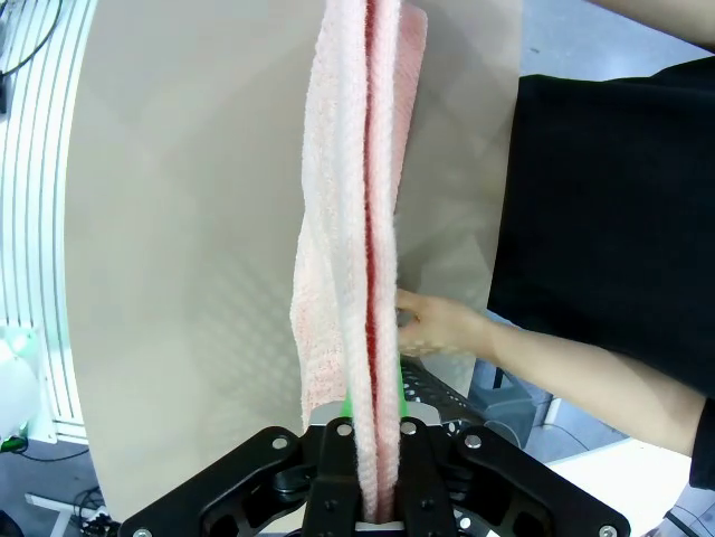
lens-to-point x=69, y=47 distance - 0.46 m
Euclidean point x=255, y=178–point x=486, y=53 - 0.37 m
point x=104, y=446 camera distance - 0.49 m
